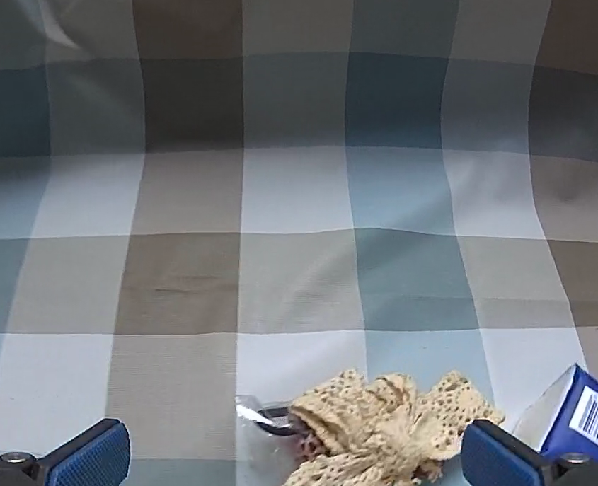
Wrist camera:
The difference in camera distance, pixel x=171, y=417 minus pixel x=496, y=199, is -4 in.
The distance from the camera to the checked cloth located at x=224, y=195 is 12 in.
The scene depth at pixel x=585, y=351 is 10 in.
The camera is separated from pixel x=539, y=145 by 13 in.
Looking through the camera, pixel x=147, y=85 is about 12 in away.
